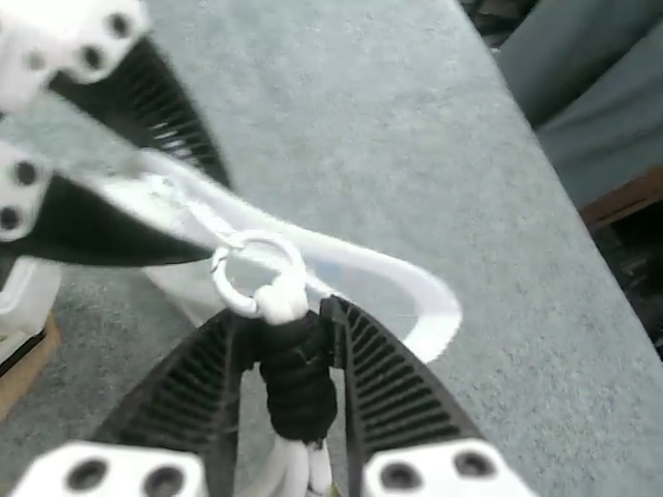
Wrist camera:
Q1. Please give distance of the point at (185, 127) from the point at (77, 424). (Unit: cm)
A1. About 22.4 centimetres

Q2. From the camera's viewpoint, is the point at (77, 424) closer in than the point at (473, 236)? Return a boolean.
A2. True

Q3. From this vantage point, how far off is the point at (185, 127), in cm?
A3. About 14.9 centimetres

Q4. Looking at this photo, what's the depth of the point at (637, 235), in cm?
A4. About 162.3 centimetres

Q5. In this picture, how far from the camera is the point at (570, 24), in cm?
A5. About 83.3 centimetres

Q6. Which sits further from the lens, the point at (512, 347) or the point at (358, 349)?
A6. The point at (512, 347)

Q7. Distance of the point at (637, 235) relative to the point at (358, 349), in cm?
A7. About 185.2 centimetres

